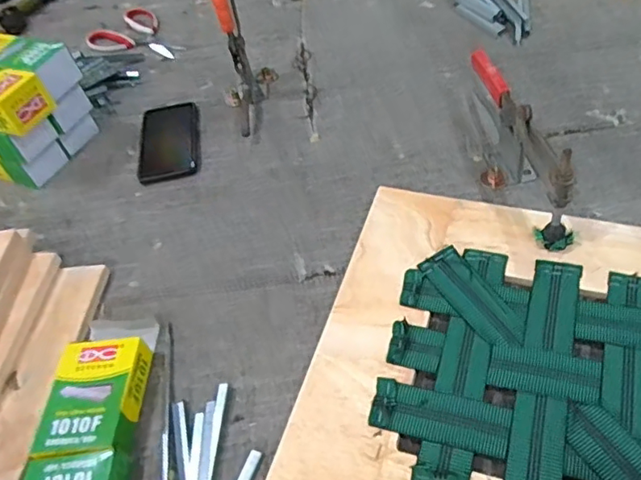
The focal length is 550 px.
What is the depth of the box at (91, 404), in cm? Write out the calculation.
Opposite edges: (140, 338), (29, 458)
True size parallel to the image plane ≈ 15.4 cm
Size in the image = √((140 - 29)² + (458 - 338)²) = 163 px
Distance from the camera = focal length · true size / size in the image = 550 · 15.4 / 163 = 52.0 cm
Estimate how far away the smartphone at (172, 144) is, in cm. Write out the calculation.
Opposite edges: (168, 105), (168, 180)
True size parallel to the image plane ≈ 10.7 cm
Size in the image = 180 - 105 = 75 px
Distance from the camera = focal length · true size / size in the image = 550 · 10.7 / 75 = 78.5 cm
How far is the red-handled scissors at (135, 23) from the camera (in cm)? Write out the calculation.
Opposite edges: (85, 43), (175, 53)
True size parallel to the image plane ≈ 16.0 cm
Size in the image = √((175 - 85)² + (53 - 43)²) = 91 px
Distance from the camera = focal length · true size / size in the image = 550 · 16.0 / 91 = 96.7 cm
